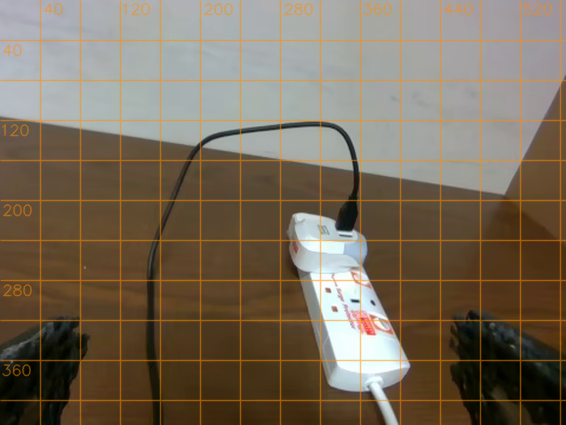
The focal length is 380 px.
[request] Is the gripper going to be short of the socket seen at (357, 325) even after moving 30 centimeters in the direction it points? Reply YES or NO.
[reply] NO.
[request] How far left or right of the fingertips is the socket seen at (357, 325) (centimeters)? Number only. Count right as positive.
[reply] 7.9
